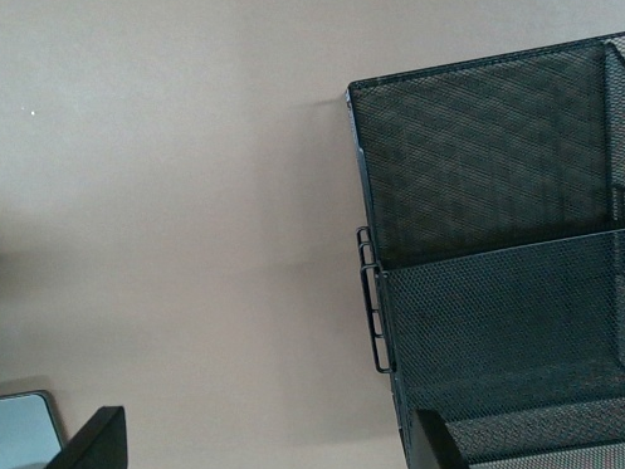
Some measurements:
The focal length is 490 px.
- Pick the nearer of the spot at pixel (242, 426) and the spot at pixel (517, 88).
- the spot at pixel (517, 88)
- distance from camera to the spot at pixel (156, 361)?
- about 527 millimeters
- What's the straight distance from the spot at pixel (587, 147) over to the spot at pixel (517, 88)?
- about 91 millimeters
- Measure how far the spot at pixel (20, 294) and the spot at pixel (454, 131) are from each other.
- about 480 millimeters
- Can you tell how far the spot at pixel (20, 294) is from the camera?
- about 513 millimeters
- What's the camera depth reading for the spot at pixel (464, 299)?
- about 501 millimeters
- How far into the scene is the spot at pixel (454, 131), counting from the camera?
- about 470 millimeters
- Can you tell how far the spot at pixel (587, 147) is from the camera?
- about 471 millimeters
